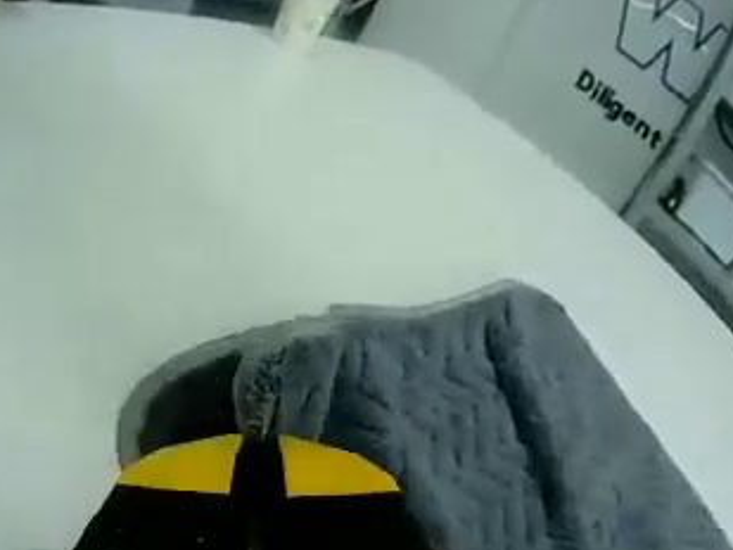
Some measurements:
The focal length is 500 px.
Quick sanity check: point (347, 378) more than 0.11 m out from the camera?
Yes
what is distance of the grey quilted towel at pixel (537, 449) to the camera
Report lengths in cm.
Around 23.0 cm
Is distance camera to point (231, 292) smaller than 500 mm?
Yes
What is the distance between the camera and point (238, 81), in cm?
Around 42.3 cm
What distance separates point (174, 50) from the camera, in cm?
Around 41.4 cm
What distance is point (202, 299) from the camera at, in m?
Around 0.214 m
